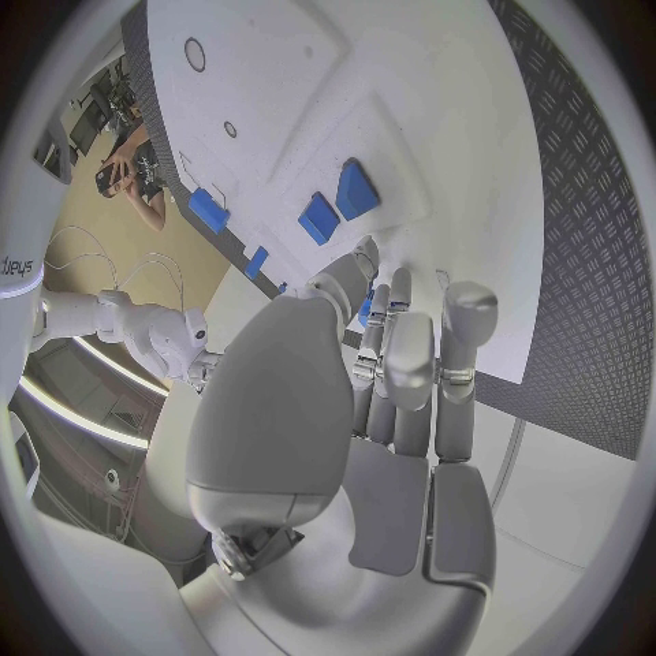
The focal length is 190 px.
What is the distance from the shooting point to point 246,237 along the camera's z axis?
10.74 inches

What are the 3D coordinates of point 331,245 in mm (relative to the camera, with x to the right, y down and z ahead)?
(0, -55, 146)

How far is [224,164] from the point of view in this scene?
0.439 ft

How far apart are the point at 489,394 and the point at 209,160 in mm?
398

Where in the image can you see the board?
(410, 111)

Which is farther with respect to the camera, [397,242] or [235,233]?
[235,233]

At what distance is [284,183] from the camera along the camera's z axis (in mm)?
119

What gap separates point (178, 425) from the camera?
95.2 cm

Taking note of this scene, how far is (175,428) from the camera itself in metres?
0.945

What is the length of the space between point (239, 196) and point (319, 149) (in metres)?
0.140

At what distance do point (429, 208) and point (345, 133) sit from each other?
1.93 inches

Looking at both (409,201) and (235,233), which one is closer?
(409,201)

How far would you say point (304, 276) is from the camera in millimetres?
236

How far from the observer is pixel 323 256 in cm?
17.8

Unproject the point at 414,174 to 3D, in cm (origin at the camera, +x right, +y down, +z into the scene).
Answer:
(3.7, -5.5, 6.7)

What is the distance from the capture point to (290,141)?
0.276ft

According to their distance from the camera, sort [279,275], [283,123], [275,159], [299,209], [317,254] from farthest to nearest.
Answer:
[279,275]
[317,254]
[299,209]
[275,159]
[283,123]

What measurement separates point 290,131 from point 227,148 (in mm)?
79
